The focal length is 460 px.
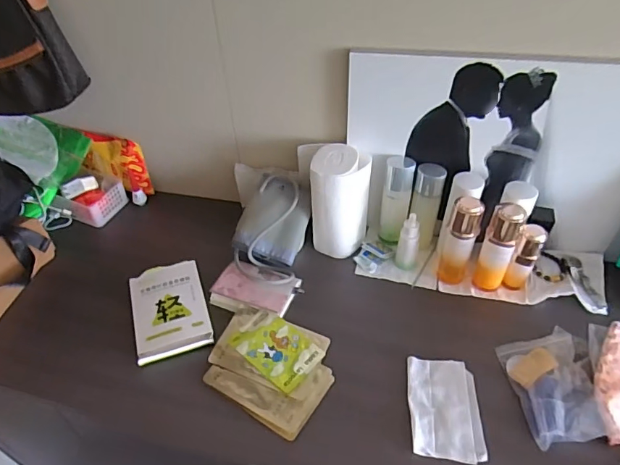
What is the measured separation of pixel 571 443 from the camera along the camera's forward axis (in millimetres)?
598

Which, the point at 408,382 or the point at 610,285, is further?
the point at 610,285

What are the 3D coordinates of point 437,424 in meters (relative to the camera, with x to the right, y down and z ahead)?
(0.167, 0.256, 0.626)

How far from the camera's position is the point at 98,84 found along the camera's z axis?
33.23 inches

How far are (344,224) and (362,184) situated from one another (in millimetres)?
76

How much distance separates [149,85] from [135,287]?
0.37 m

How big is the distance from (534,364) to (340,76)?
499 mm

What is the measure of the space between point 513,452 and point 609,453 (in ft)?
0.37

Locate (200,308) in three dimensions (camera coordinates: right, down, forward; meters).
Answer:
(-0.182, 0.126, 0.751)

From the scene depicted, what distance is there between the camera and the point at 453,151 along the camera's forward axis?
75.5cm

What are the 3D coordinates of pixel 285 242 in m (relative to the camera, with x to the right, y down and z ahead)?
(-0.044, 0.017, 0.802)

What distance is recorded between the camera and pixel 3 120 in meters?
0.90

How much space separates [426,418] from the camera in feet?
2.07

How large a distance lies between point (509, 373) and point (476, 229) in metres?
0.21

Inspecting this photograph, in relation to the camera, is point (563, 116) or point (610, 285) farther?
point (563, 116)

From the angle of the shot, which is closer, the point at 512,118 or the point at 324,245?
the point at 512,118

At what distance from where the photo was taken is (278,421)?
2.054 ft

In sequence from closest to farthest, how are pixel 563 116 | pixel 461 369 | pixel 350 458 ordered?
pixel 350 458
pixel 461 369
pixel 563 116

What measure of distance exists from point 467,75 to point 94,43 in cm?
62.1

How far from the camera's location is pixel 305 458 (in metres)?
0.62

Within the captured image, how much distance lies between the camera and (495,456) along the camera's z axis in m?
0.60

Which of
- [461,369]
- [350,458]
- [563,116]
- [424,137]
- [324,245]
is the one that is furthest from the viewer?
[563,116]

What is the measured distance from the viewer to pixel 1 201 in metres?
0.70
